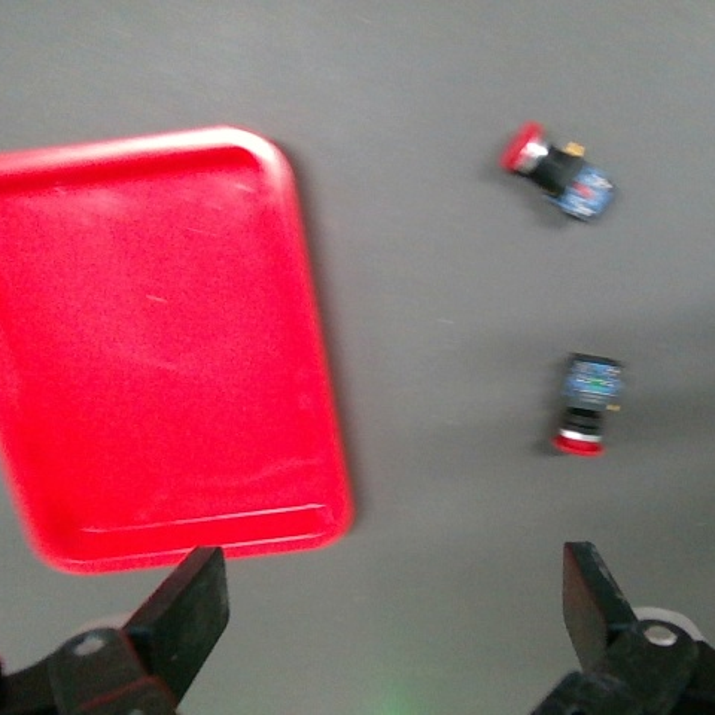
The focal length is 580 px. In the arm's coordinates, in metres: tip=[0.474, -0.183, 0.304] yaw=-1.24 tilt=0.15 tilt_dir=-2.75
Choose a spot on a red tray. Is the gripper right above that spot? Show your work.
Red tray: pixel (139, 343)
Spot straight below the gripper: (416, 349)
Error right in the picture ≈ -0.219 m
Error up in the picture ≈ 0.012 m
Picture right, in the arm's axes = (cos(yaw), sin(yaw)) = (cos(-1.24), sin(-1.24)) = (0.325, -0.946)
Picture up, in the arm's axes = (-sin(yaw), cos(yaw)) = (0.946, 0.325)
Move = error right · picture right + error up · picture up = -0.219 · (0.325, -0.946) + 0.012 · (0.946, 0.325) = (-0.060, 0.211) m
Target = tip + move = (0.474, -0.183) + (-0.060, 0.211) = (0.414, 0.028) m
Length of the move = √((-0.060)² + 0.211²) = 0.219 m
Lined up (within 0.02 m)? 0.219 ≥ 0.02, so no
